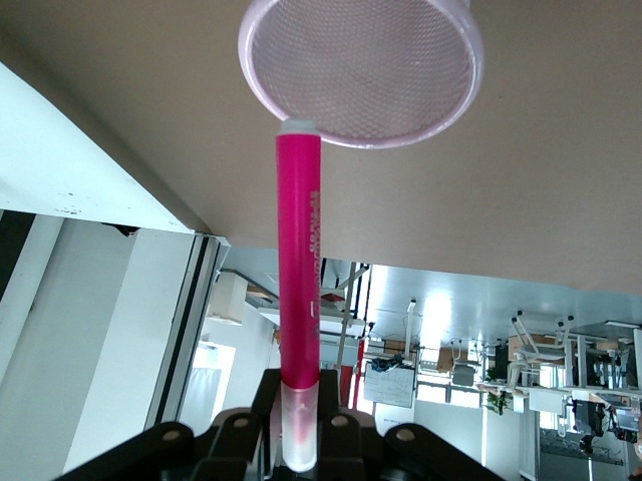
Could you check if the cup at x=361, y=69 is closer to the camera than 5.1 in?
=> no
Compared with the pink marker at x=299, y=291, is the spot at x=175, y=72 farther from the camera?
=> yes
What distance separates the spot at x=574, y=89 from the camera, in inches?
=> 9.6 in
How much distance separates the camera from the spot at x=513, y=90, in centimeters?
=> 25.2 cm
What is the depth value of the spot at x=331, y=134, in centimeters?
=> 17.0 cm
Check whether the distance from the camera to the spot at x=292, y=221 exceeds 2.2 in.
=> yes
